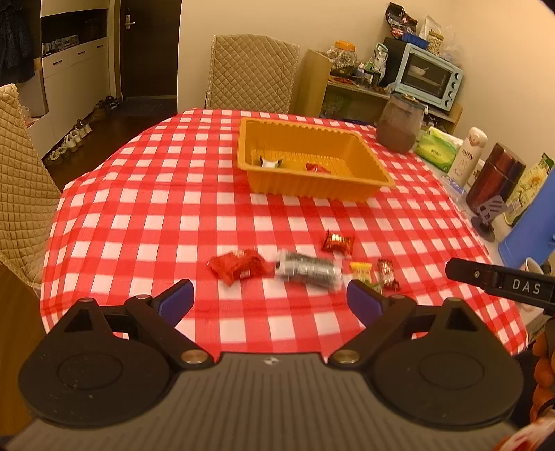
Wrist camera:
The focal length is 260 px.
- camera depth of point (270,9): 106.1 centimeters
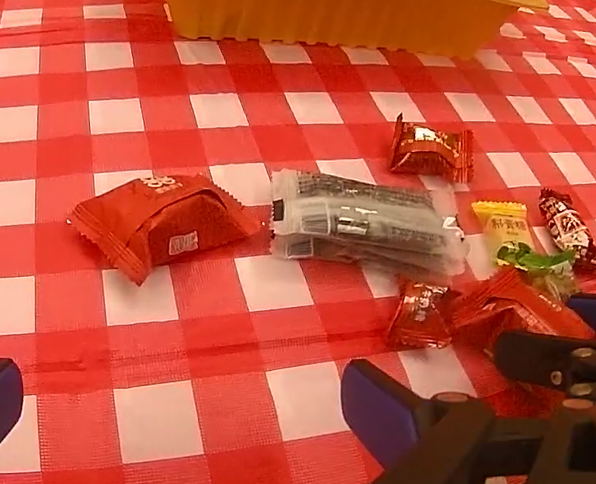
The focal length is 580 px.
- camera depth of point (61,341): 19.9 centimeters
